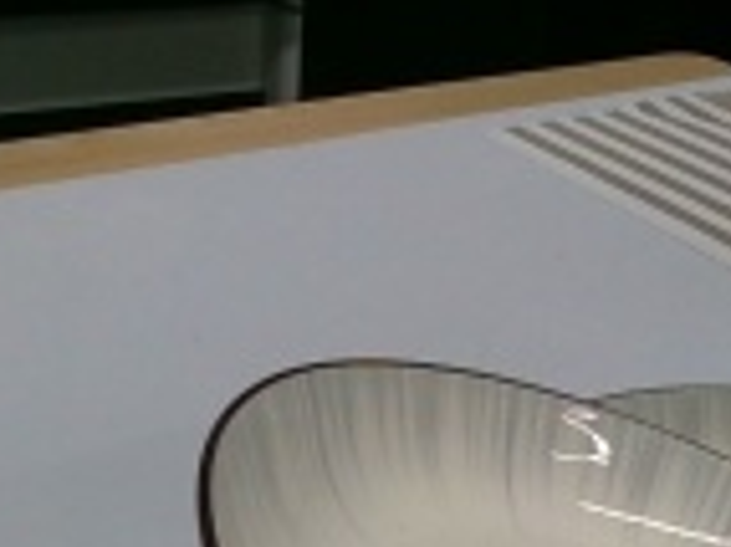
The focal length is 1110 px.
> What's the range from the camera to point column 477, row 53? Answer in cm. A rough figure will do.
193
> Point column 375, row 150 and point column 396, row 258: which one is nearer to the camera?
point column 396, row 258
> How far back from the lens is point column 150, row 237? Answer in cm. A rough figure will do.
42
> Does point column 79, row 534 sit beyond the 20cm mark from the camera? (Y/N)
Y
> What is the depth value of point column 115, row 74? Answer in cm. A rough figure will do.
185
